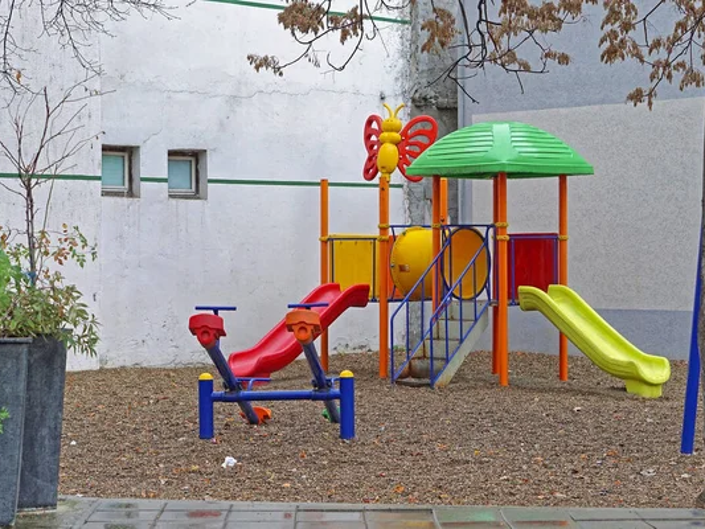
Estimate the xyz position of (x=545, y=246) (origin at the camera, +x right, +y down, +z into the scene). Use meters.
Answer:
(1.97, -0.18, 12.94)

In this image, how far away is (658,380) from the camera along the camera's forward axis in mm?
11562

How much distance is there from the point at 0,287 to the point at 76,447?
11.8 feet

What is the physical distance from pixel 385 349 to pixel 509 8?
14.6 ft

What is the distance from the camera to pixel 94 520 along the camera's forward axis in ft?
20.7

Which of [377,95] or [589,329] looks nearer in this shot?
[589,329]

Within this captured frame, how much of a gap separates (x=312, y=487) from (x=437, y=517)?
1.26 meters

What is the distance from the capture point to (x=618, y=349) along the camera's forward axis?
1219cm

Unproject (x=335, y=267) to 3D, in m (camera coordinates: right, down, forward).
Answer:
(-0.19, 0.04, 14.03)

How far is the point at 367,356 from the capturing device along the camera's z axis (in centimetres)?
1530

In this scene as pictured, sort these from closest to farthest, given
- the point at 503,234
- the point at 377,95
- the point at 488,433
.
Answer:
the point at 488,433 → the point at 503,234 → the point at 377,95

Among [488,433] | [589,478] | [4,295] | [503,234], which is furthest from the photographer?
[503,234]

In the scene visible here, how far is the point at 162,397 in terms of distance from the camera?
1151 cm

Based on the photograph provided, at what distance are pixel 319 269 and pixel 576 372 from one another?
336 cm

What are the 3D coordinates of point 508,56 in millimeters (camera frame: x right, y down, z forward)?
(1291, -1724, 10481)

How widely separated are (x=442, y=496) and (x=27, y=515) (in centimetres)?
228

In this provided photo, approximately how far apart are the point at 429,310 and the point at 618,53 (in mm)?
5667

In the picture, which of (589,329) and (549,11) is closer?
(549,11)

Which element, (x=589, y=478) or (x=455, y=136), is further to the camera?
(x=455, y=136)

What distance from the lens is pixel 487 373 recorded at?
539 inches

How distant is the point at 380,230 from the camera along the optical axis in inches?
518

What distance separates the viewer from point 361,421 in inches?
387

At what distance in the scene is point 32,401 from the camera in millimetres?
6319
